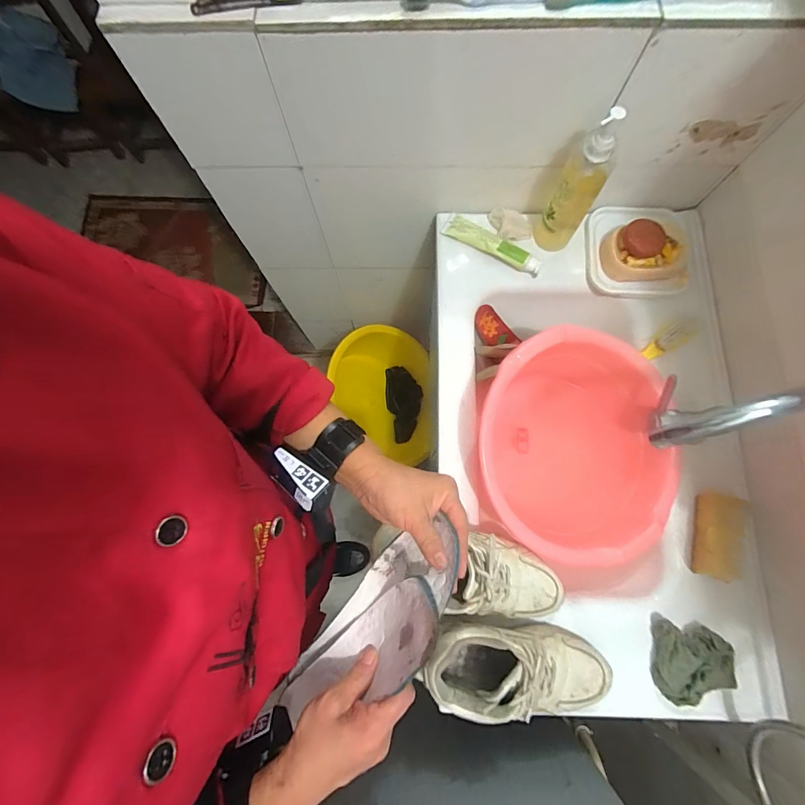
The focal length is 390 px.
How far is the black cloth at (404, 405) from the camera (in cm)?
116.0
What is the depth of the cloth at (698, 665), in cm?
54.6
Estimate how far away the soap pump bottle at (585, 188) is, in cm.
60.3
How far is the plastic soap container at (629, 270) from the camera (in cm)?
67.8
